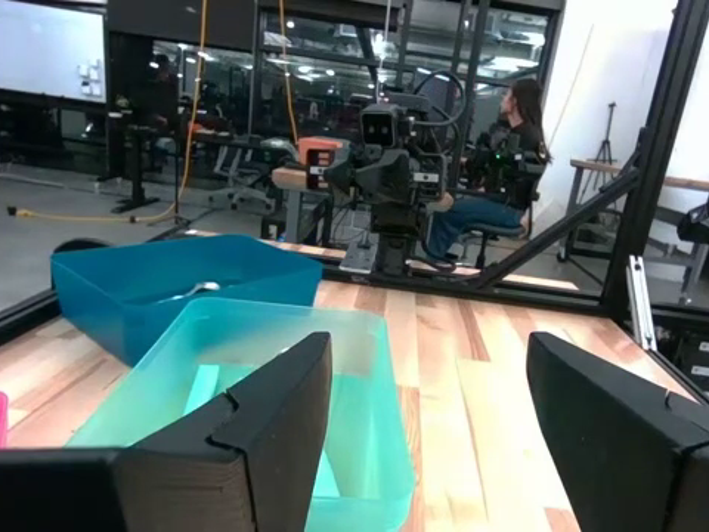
Which one is more distant from the lens: the spot at pixel (591,108) or the spot at pixel (424,367)?
the spot at pixel (591,108)
How far away from the viewer does the spot at pixel (353,282) sit (metres)?
0.75 metres
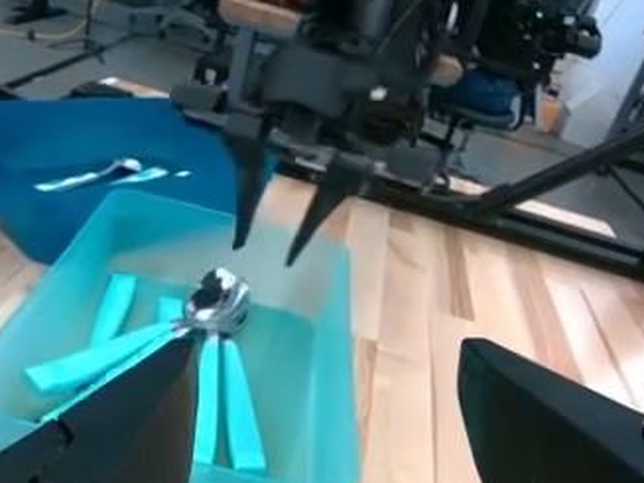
Which one is more distant from the lens: the spot at pixel (511,273) or the spot at pixel (373,409)?
the spot at pixel (511,273)
How far away from the viewer does the spot at pixel (548,413) sit (metres)?
0.08 metres
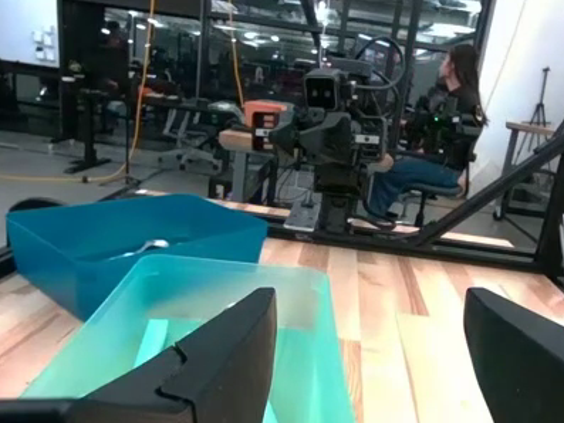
Which one is more distant from the lens: the spot at pixel (272,17) or the spot at pixel (2,110)?
the spot at pixel (2,110)
How far away from the viewer does the spot at pixel (178,40) sit (metres)?
4.27 metres
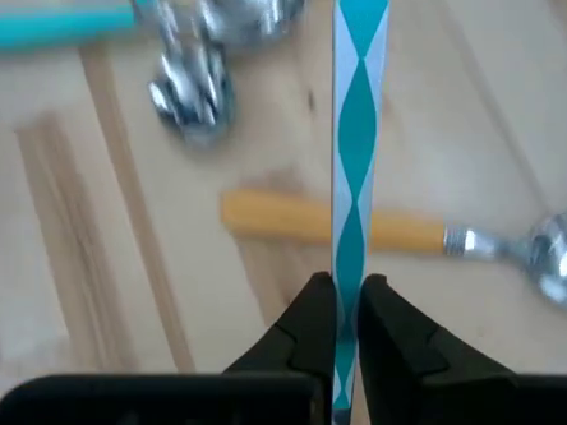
Which one is more distant from the lens: the spot at pixel (340,234) or the spot at pixel (264,137)?
the spot at pixel (264,137)
How far away from the viewer does the spot at pixel (111,132) sit (metres)?
0.21 metres
